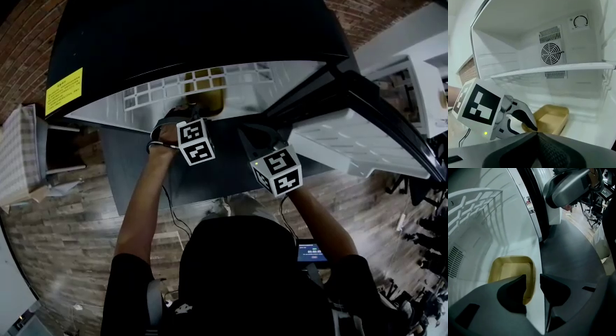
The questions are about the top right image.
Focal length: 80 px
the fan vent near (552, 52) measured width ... 8.0 cm
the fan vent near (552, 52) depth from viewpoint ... 30.4 cm
